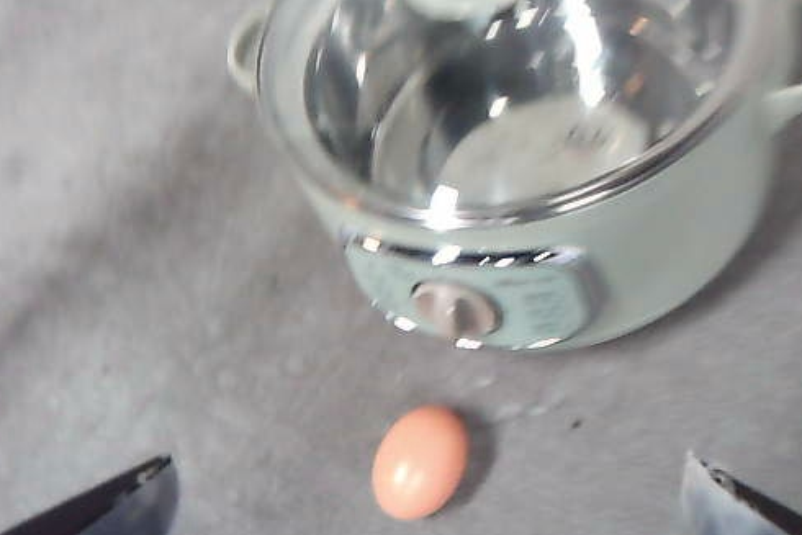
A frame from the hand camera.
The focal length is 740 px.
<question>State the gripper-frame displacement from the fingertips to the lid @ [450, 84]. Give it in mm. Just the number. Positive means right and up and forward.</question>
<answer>3, 52, 349</answer>
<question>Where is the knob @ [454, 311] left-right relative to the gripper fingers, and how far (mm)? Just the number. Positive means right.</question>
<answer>4</answer>
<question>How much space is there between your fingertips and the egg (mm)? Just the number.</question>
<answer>220</answer>
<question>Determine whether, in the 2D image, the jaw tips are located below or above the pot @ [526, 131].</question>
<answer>below</answer>
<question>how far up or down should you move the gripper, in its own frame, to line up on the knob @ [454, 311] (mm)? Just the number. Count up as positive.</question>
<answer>-32</answer>
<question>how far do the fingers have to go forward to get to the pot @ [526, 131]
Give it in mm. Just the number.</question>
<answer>349</answer>
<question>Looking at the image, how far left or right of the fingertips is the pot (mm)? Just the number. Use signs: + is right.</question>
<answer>49</answer>
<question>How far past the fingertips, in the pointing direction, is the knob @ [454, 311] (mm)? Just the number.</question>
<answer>182</answer>
